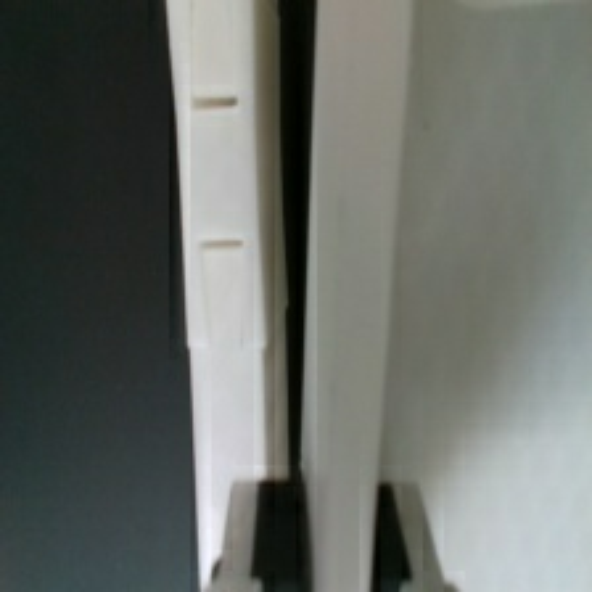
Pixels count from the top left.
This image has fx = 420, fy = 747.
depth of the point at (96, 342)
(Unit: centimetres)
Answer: 15.0 cm.
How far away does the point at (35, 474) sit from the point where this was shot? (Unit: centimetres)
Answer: 16.1 cm.
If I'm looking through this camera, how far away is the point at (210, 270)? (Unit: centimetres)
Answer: 11.1 cm.
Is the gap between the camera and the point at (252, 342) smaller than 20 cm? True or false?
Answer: True.
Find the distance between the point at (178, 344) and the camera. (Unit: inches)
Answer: 5.7 in.
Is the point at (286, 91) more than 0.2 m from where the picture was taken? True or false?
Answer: False.
